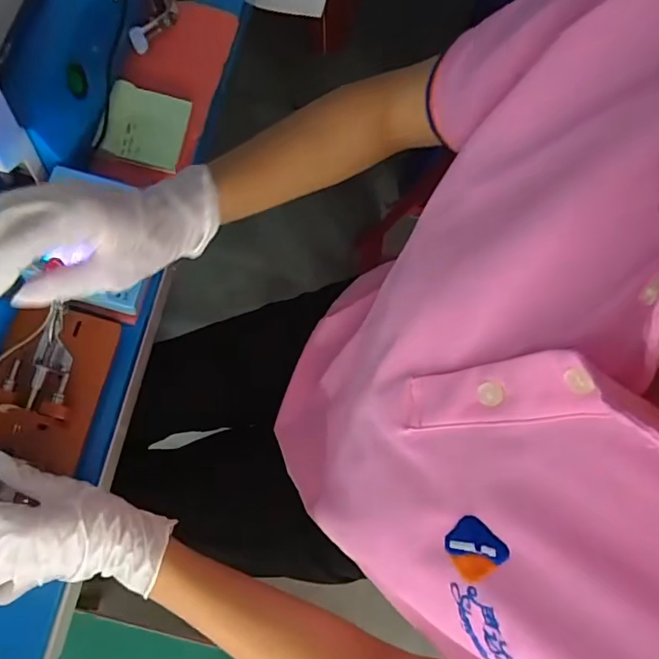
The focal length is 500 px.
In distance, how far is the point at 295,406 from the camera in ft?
1.584

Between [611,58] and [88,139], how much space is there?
1.265 feet

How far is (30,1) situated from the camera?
1.292ft

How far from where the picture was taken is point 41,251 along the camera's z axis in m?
0.261

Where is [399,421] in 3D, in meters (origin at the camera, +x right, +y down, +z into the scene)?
(0.037, 0.054, 0.291)

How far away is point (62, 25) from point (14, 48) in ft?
0.178

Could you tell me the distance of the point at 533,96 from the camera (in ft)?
0.856

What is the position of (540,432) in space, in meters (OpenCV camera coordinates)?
(0.087, 0.045, 0.229)

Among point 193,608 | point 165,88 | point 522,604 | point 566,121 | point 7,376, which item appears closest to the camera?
point 522,604

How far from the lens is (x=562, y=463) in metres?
0.220

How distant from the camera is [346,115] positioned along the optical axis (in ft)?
1.320

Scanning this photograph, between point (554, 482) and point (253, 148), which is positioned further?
point (253, 148)

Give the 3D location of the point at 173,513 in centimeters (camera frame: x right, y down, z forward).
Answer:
(-18.5, 21.7, 55.0)

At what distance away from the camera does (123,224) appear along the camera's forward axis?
288mm

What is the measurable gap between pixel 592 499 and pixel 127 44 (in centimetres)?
52.9

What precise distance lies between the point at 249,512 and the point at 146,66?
489 mm

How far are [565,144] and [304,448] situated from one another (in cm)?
30.1

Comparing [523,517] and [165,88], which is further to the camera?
[165,88]

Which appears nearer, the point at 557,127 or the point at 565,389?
the point at 565,389

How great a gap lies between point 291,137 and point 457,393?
23.3cm

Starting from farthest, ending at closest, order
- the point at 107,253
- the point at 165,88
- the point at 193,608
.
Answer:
the point at 165,88, the point at 193,608, the point at 107,253

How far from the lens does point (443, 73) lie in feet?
1.092

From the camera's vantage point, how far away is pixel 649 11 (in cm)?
22.3
